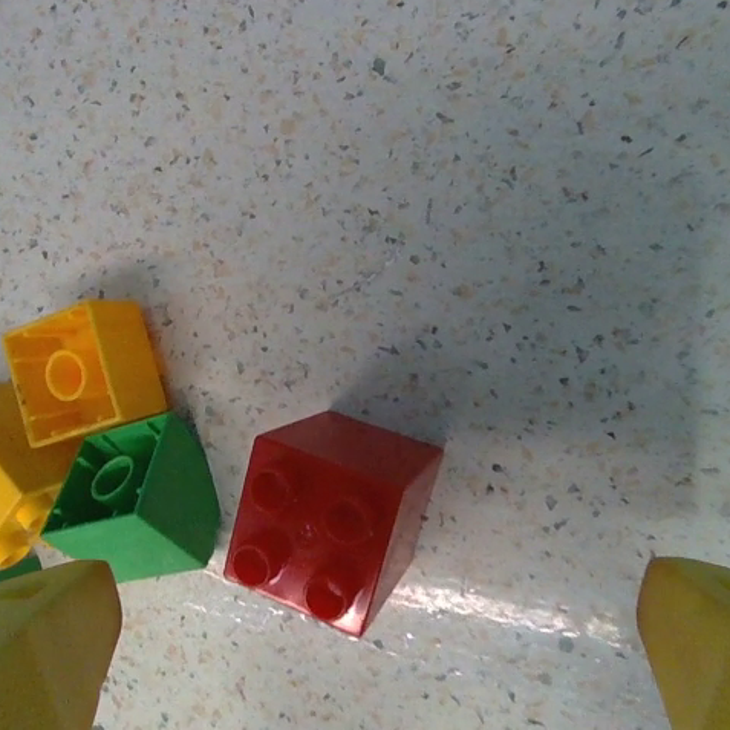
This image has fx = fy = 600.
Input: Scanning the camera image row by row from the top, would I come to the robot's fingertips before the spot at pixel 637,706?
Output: yes
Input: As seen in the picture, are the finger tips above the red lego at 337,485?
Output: no
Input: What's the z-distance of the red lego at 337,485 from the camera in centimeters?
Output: 12 cm
